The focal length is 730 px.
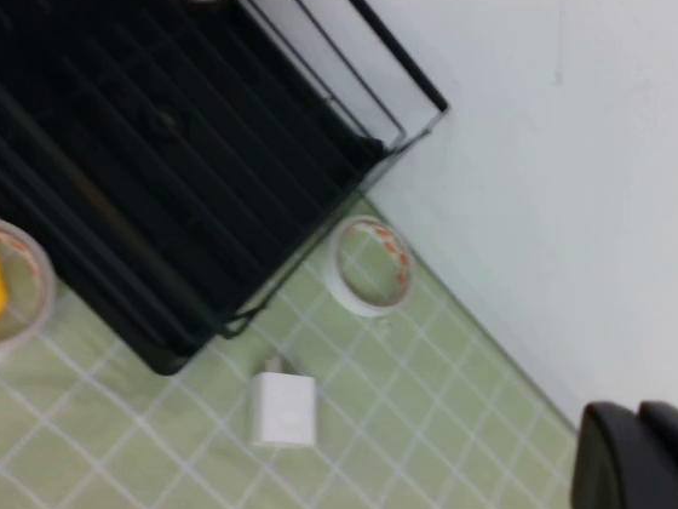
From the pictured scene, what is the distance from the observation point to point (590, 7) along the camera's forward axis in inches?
19.10

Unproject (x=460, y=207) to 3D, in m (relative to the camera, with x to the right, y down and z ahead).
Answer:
(0.108, -0.041, 0.653)

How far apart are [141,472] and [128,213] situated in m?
0.180

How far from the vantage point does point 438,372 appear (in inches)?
26.07

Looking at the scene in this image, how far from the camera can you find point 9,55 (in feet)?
1.701

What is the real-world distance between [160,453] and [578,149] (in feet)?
1.231

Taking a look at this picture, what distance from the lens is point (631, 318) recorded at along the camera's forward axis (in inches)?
24.57

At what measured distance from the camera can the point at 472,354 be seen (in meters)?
0.691

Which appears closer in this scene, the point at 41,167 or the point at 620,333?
the point at 41,167

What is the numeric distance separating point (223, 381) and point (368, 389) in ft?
0.429

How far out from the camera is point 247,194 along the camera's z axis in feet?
1.931

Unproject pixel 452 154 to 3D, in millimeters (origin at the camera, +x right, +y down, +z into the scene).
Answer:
(96, -85, 622)

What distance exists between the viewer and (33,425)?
1.556 ft

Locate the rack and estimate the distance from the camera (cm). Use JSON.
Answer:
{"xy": [138, 133], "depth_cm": 55.5}

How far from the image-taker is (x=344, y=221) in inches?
25.67

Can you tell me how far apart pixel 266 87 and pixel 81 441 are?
0.321 meters

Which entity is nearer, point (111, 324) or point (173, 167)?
point (111, 324)

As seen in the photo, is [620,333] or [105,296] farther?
[620,333]
